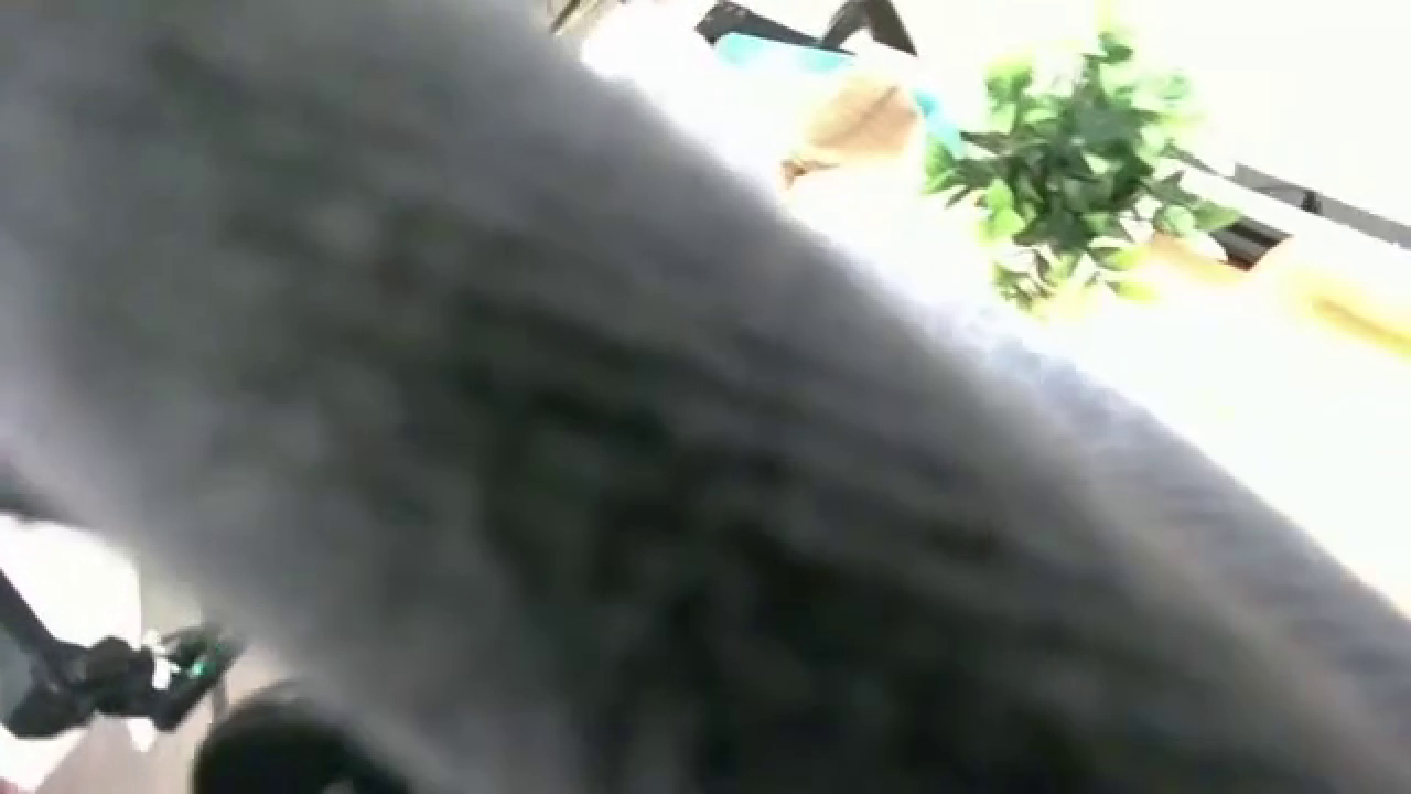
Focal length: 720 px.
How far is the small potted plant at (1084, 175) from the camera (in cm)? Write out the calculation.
True size ≈ 12.1 cm
Edges: (1006, 64), (1141, 257)
Size in the image = √((1141 − 1006)² + (257 − 64)²) = 236 px
Distance from the camera = focal length × true size ÷ size in the image = 720 × 12.1 ÷ 236 = 36.9 cm
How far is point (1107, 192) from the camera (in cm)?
36.5
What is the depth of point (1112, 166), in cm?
35.7
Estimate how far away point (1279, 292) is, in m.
0.354
